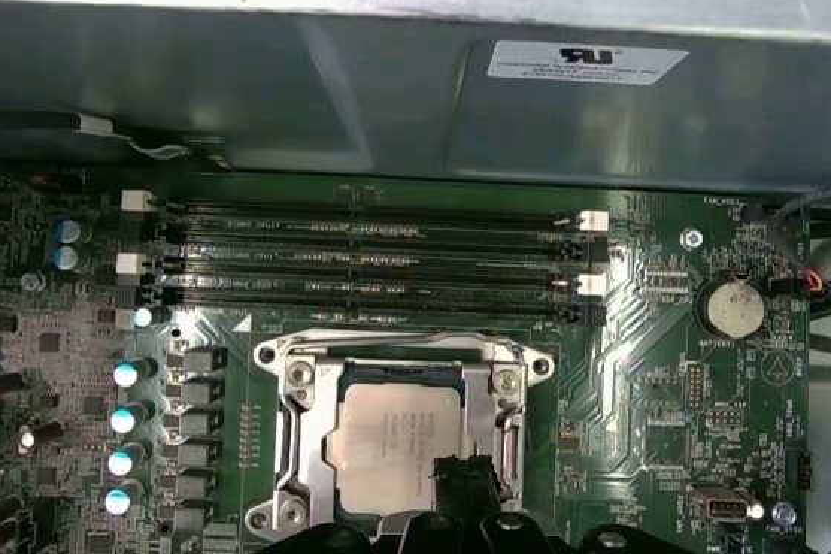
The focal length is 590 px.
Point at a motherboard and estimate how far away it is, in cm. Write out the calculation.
Position in the image: (211, 366)
Opposite edges: (381, 179), (381, 523)
Apparent span = 523 - 179 = 344 px
Real span ~ 11.5 cm
Depth = focal length * real span / apparent span = 590 * 11.5 / 344 = 19.7 cm
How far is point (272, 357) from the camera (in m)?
0.20
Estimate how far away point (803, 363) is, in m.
0.21
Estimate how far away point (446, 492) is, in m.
0.13
